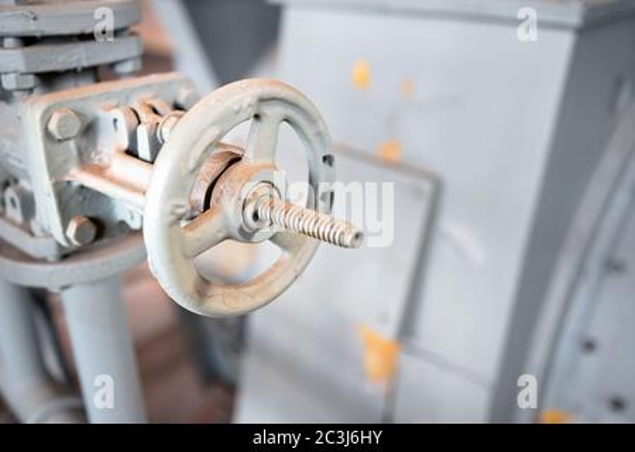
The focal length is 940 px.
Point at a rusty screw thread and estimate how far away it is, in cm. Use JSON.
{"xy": [308, 222], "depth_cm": 74.1}
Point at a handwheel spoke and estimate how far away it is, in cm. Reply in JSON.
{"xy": [263, 137], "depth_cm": 76.5}
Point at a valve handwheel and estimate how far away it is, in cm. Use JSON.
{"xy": [237, 195], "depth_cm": 75.4}
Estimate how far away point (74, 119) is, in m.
0.807
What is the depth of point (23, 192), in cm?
89.6
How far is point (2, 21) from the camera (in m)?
0.812
